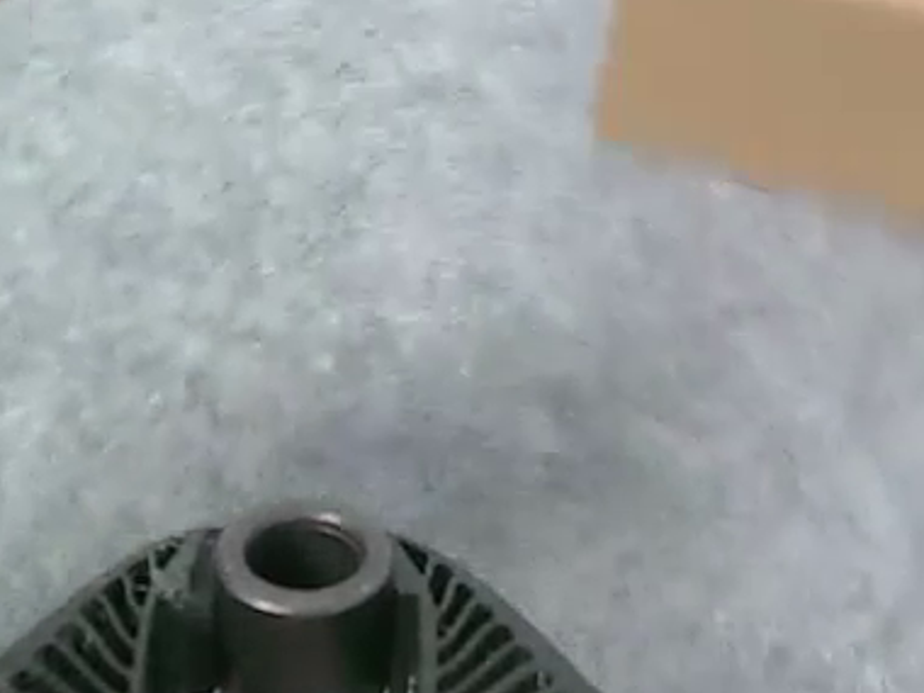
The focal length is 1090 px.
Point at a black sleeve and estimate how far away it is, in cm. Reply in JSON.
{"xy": [300, 667], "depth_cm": 11.8}
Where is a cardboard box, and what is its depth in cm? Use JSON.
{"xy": [827, 105], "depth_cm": 29.3}
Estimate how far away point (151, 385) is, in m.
0.288
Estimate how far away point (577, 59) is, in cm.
35.4
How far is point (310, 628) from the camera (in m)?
0.115
